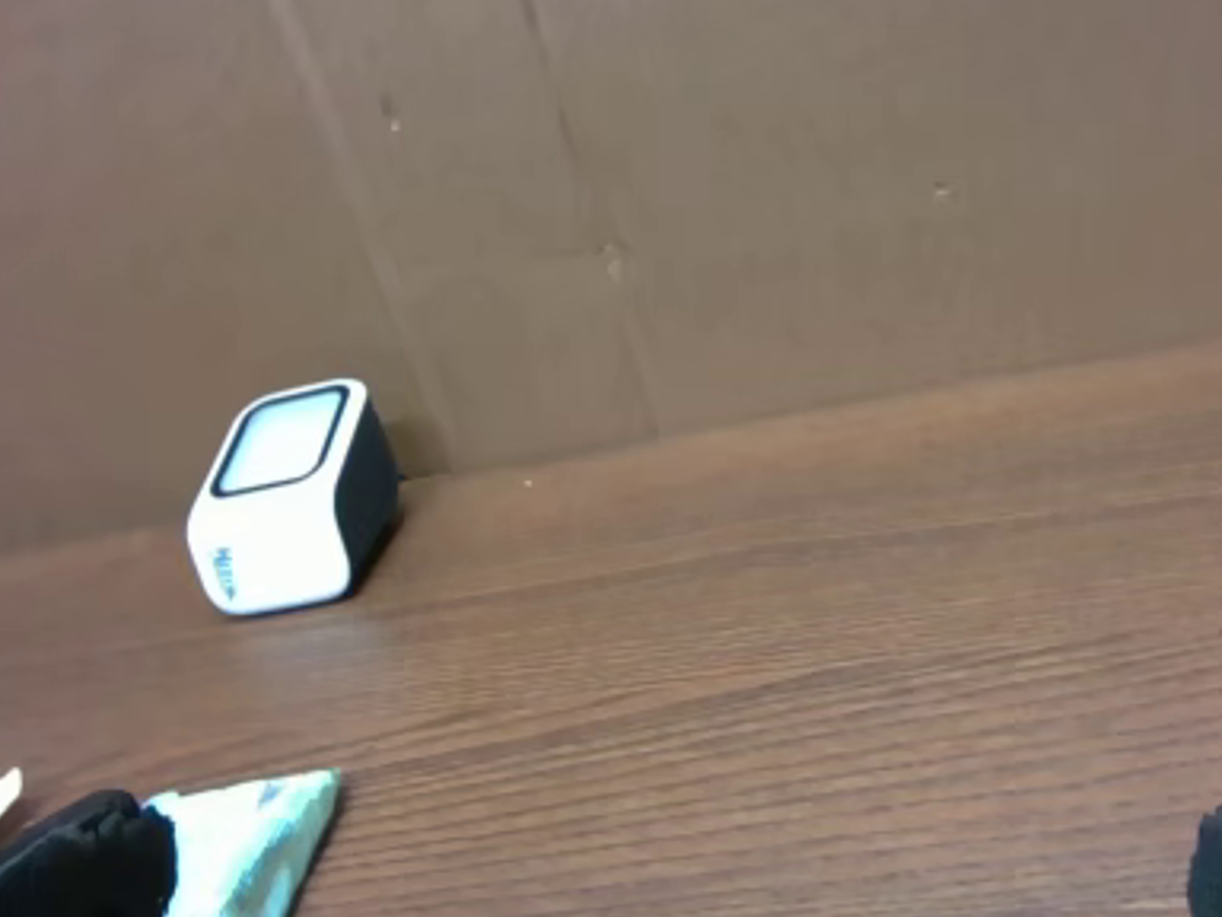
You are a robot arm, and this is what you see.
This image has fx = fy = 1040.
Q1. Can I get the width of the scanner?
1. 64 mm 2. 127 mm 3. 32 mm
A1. 2. 127 mm

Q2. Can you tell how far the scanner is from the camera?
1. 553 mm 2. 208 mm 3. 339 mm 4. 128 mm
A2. 1. 553 mm

